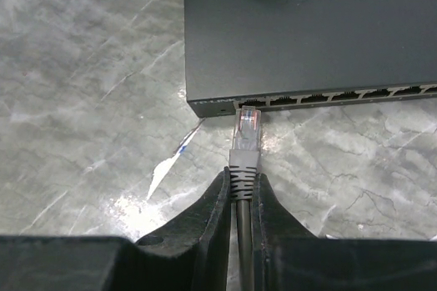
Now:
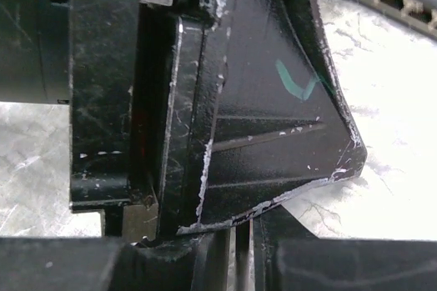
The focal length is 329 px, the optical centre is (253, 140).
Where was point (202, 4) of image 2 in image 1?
moved
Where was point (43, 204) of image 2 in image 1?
[110, 203]
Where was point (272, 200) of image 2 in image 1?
moved
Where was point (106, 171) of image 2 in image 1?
moved
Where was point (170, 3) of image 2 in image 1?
moved
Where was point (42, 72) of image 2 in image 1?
moved
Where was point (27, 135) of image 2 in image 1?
[94, 141]
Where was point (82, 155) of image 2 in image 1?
moved
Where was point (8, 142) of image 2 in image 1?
[77, 148]
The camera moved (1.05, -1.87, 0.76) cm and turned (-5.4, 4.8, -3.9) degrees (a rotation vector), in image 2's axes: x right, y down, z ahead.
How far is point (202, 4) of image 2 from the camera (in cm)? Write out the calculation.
Match in image 1: it moved, so can't triangulate
Depth by eye ≈ 6.0 cm
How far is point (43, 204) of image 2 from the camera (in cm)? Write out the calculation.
Match in image 1: (110, 203)
Lens distortion: small
Corrected for the turn = (110, 203) rotated by (5.4, -4.8, 3.9) degrees = (75, 162)
Disparity in y = 162 - 204 = -42 px
Pixels from centre = 162 - 140 = 22 px
Depth = (focal length * move down - pixels from centre * move ahead) / disparity = (329 * (-1.87) - 22 * 0.76) / (-42) = (-615.23 - 16.72) / (-42) = -631.95 / (-42) = 15.0 cm
